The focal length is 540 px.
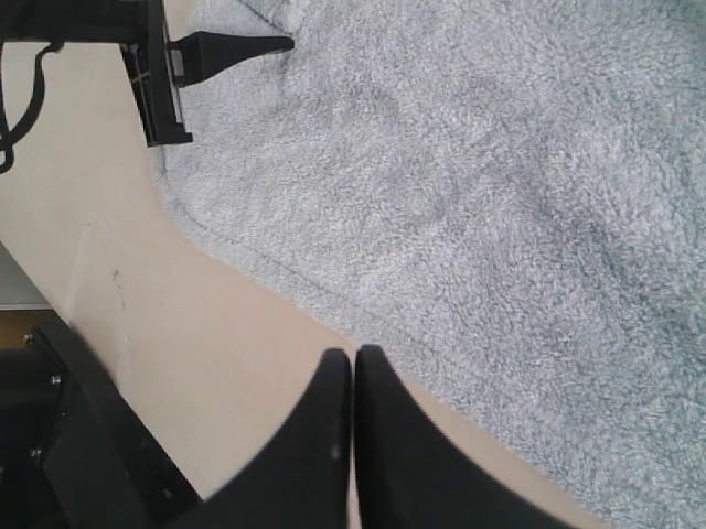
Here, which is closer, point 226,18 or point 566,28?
point 566,28

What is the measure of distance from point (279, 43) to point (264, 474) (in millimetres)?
214

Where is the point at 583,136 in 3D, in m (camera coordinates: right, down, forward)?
(0.071, -0.032, 0.167)

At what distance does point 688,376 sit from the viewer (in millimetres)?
146

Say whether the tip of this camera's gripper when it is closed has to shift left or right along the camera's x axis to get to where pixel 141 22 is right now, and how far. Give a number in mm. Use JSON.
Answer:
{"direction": "left", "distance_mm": 82}

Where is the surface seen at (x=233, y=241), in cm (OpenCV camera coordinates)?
(-5.8, 0.0, 26.9)

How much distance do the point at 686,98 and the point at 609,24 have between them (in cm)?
3.4

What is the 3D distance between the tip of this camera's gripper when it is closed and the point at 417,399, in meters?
0.085

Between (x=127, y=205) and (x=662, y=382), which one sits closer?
(x=662, y=382)

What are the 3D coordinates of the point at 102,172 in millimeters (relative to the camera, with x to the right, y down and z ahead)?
(-169, -47, 371)

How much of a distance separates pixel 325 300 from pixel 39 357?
9.41 inches

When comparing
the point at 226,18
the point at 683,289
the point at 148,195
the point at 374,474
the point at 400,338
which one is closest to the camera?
the point at 374,474

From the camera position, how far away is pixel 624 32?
0.536 ft

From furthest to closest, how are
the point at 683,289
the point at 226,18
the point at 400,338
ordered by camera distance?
the point at 226,18, the point at 400,338, the point at 683,289

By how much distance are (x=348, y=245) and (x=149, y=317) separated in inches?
6.23

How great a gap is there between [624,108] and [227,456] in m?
0.227

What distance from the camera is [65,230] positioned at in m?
0.401

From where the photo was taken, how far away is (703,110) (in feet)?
0.486

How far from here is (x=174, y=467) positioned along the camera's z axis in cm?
29.8

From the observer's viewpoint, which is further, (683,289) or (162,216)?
(162,216)

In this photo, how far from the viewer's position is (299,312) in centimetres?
24.0

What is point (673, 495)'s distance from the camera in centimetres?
14.6

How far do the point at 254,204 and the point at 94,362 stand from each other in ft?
0.587

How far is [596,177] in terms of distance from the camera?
162 millimetres

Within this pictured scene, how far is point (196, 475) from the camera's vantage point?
0.281 meters

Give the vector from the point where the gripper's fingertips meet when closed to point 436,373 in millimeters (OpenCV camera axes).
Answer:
(31, 14, 72)

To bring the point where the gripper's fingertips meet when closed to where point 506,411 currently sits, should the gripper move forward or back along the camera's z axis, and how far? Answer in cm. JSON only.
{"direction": "forward", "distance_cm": 5.5}
